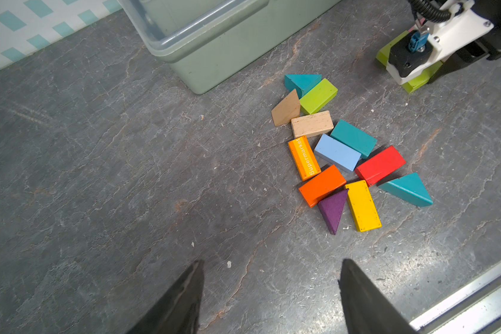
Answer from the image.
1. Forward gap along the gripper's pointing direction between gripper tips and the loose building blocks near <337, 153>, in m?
0.198 m
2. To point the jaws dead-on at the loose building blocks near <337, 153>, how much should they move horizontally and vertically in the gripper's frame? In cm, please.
Right: 9.7 cm, down: 3.0 cm
